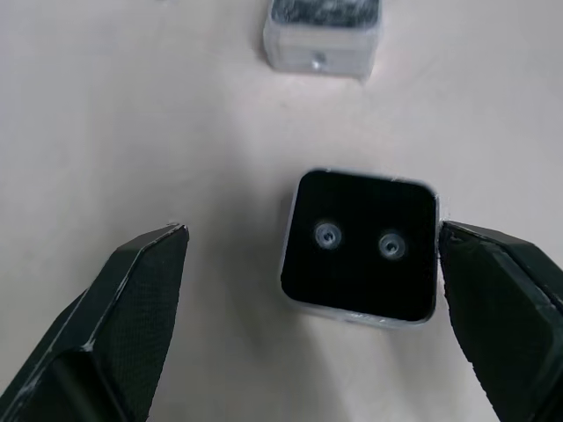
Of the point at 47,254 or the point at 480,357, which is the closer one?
the point at 480,357

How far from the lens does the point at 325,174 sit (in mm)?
115

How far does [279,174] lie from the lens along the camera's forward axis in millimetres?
138

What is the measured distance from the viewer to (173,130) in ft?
0.49

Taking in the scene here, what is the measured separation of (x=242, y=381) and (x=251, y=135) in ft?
0.31

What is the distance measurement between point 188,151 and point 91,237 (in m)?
0.05

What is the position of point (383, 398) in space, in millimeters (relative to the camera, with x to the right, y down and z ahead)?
(33, 58, 105)

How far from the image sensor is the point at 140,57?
0.17 m

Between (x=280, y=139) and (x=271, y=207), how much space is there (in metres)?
0.03

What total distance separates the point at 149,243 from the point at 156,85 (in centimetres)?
10.9

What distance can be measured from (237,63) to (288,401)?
0.463 ft

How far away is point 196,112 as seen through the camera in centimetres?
15.3

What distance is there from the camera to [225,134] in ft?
0.48

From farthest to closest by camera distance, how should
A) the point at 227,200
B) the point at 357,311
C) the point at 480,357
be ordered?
the point at 227,200 > the point at 357,311 > the point at 480,357

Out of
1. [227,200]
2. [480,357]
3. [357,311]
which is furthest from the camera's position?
[227,200]

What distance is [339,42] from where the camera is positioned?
0.14 m

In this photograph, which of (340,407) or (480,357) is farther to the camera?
(340,407)

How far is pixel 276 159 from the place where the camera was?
0.14 m

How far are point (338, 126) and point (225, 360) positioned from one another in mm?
100

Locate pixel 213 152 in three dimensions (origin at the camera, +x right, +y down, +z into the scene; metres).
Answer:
(-0.026, -0.024, 0.144)

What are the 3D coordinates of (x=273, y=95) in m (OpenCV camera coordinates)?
(-0.001, -0.051, 0.154)

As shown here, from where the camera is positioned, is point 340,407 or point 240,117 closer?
point 340,407

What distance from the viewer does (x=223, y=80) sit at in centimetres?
15.9
